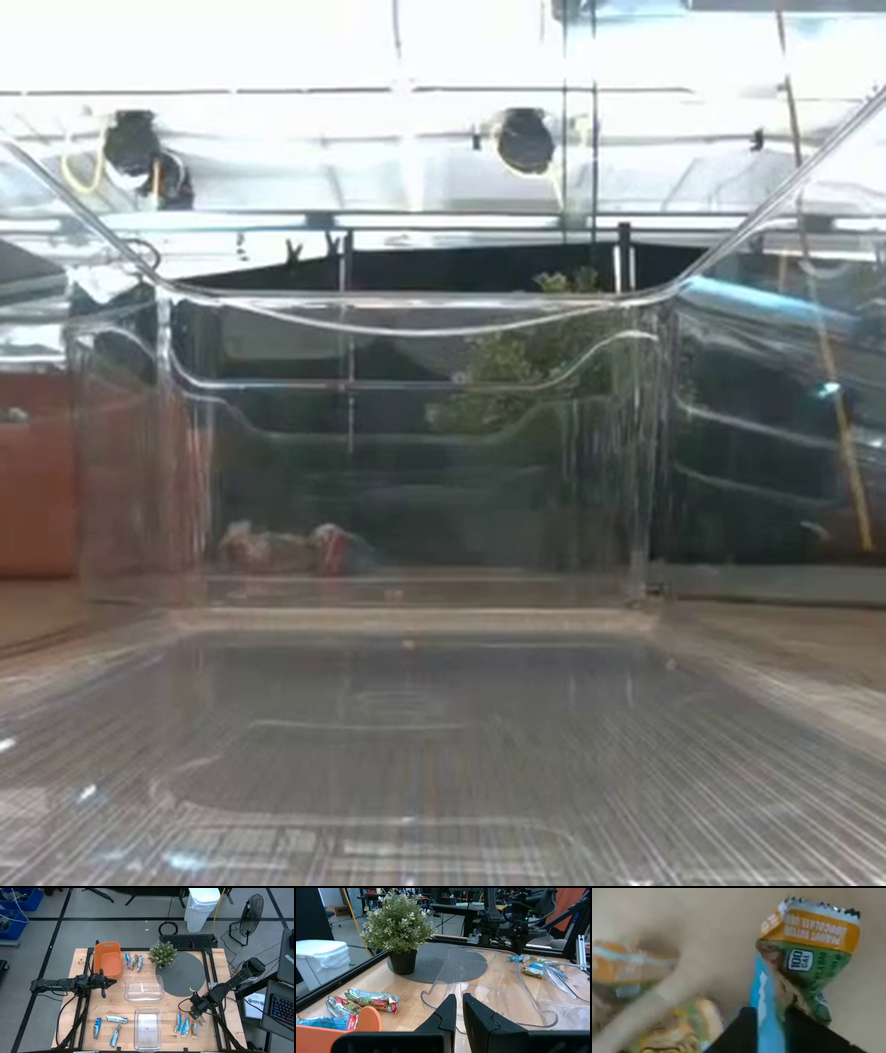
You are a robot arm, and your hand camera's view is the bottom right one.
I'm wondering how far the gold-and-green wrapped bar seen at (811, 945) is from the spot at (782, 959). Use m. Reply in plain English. The vector from the spot at (782, 959) to the gold-and-green wrapped bar seen at (811, 945) has a length of 0.011 m.
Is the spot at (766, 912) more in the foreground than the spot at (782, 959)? No.
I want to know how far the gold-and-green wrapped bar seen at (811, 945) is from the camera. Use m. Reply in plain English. The distance between the camera and the gold-and-green wrapped bar seen at (811, 945) comes out to 0.097 m.
